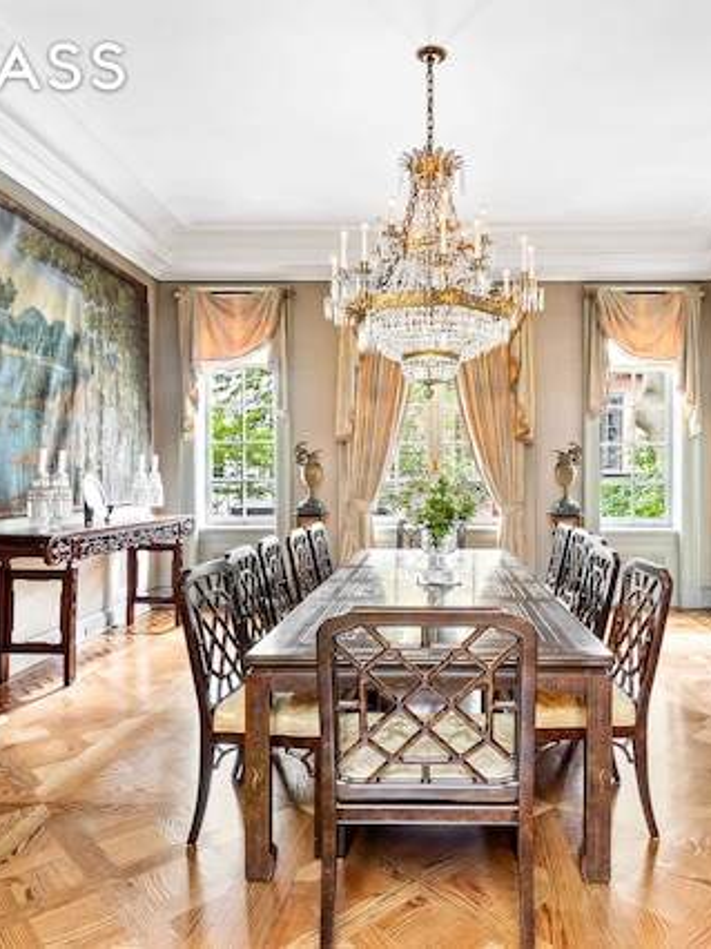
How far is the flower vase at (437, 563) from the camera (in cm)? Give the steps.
Edges: (447, 533), (444, 588)
True span ≈ 26.4 cm
Span in the image = √((447 - 444)² + (588 - 533)²) = 55 px
Focal length ≈ 770 px
Depth = focal length × true span / span in the image = 770 × 26.4 / 55 = 369.6 cm
